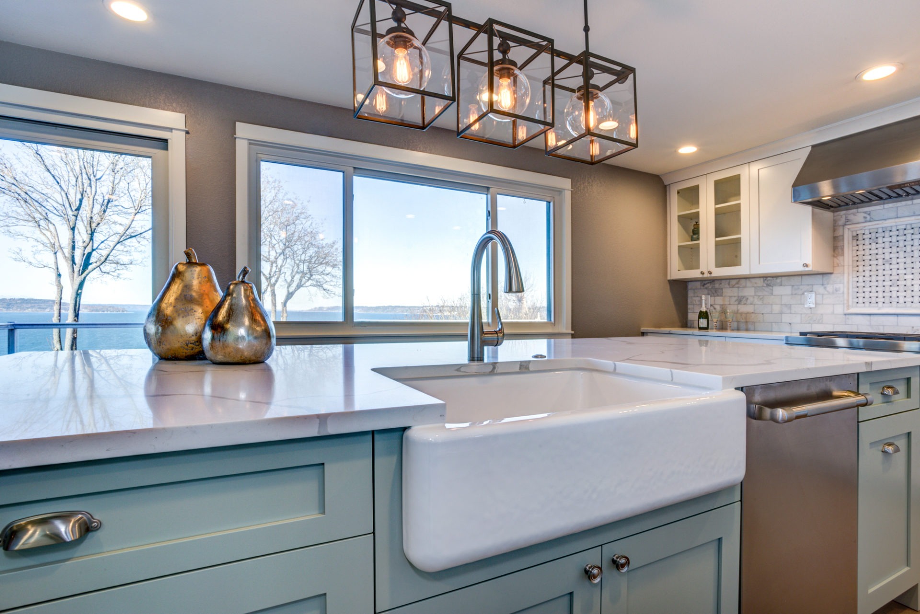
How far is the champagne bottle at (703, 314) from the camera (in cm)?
394.3
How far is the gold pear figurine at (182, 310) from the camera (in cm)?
106.7
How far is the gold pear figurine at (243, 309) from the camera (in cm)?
99.1
